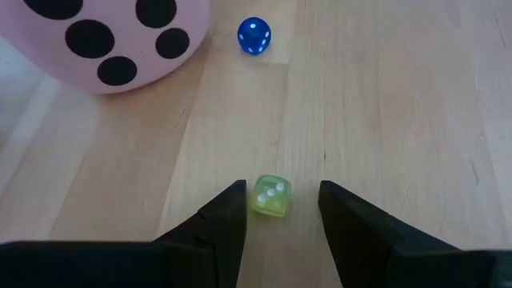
<question>How much do the fingers need to go left or right to get in line with the tiny blue die seen at 255,36? Round it. Use a full sentence.</question>
<answer>To be in line with the tiny blue die seen at 255,36, the fingertips should slide 0.01m left.</answer>
<question>As seen by the hand camera, should the hand move up or down to line up on the tiny blue die seen at 255,36? Use a full sentence.</question>
<answer>Judging by the wrist camera, the tool tip reaches alignment with the tiny blue die seen at 255,36 by moving up.</answer>
<question>What's the approach distance from the fingertips to the tiny blue die seen at 255,36? Round it. Use a full sentence.</question>
<answer>Ignoring sideways offset, the tiny blue die seen at 255,36 is ahead of the fingertips along the tool axis by 0.05m.</answer>
<question>What distance is the tiny yellow-green die seen at 272,197 from the robot's fingertips? Round it. Use a full sentence.</question>
<answer>Distance from the claw tips to the tiny yellow-green die seen at 272,197 is estimated at 0.01m.</answer>
